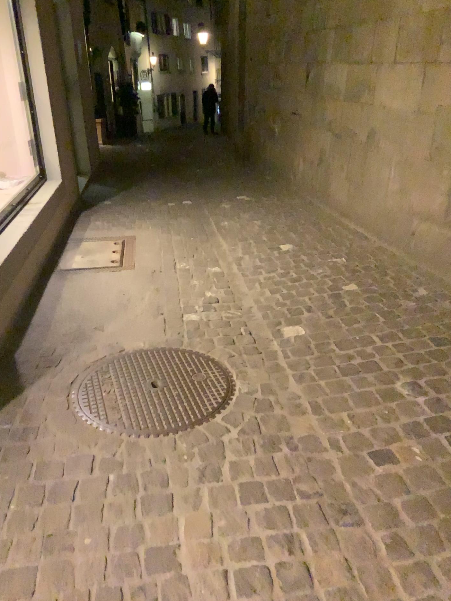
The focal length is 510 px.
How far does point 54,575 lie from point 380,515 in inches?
39.6

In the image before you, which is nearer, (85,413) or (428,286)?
(85,413)

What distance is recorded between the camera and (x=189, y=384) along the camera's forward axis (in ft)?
7.67

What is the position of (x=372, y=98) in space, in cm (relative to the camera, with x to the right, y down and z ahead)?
(116, -159, 401)

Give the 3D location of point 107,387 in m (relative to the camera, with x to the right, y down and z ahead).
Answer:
(-0.53, 0.39, 2.31)

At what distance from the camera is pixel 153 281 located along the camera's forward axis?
11.4 feet

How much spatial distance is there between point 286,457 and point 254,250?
7.62 ft

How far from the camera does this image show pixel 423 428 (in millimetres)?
1992

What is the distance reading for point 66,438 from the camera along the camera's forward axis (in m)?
1.99

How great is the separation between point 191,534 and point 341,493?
0.52 metres

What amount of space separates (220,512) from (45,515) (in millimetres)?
569

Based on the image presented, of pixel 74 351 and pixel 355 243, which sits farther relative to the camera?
pixel 355 243

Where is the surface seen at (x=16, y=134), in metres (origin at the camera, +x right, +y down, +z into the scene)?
(-1.54, -1.22, 3.74)

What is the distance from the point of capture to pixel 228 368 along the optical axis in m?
2.47

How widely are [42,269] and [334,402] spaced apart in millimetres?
2220

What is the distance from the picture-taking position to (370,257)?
12.2 ft

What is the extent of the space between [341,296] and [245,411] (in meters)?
1.28

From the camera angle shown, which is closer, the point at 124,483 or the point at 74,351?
the point at 124,483

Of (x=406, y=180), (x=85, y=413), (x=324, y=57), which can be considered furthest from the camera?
(x=324, y=57)

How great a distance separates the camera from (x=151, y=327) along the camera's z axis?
9.39 feet

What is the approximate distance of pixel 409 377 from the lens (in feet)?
7.54

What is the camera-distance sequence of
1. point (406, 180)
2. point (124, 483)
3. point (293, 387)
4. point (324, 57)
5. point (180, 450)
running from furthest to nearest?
point (324, 57) → point (406, 180) → point (293, 387) → point (180, 450) → point (124, 483)

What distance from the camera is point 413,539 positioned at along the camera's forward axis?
1.56 meters
